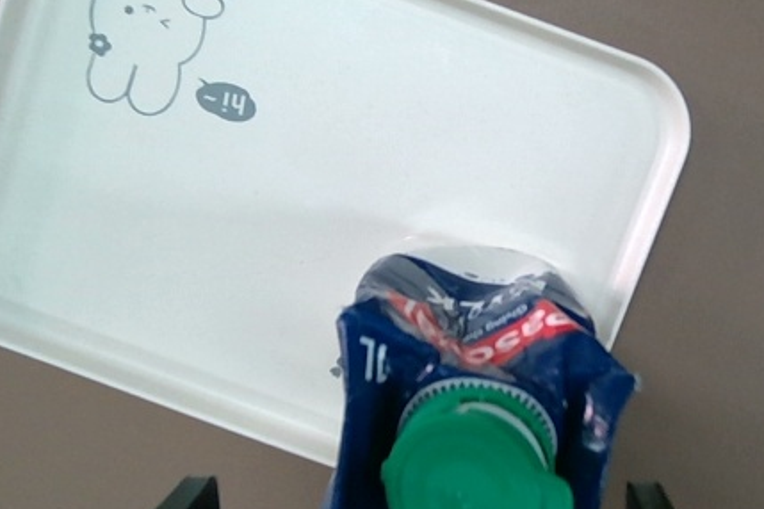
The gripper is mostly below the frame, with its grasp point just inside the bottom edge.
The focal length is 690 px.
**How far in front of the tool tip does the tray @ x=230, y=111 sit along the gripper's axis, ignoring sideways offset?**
16.2 centimetres

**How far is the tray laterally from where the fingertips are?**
9.8 centimetres left

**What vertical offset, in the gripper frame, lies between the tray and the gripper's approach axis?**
10.4 centimetres up

